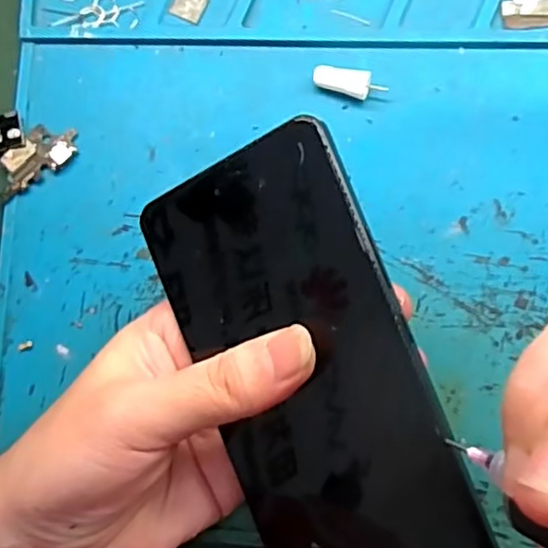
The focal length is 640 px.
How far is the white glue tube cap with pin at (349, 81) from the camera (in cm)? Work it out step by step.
Endpoints: (312, 76), (387, 91)
Real size: about 3.2 cm
Apparent size = sqrt((387 - 312)^2 + (91 - 76)^2) = 76 px
Depth = focal length * real size / apparent size = 640 * 3.2 / 76 = 26.9 cm
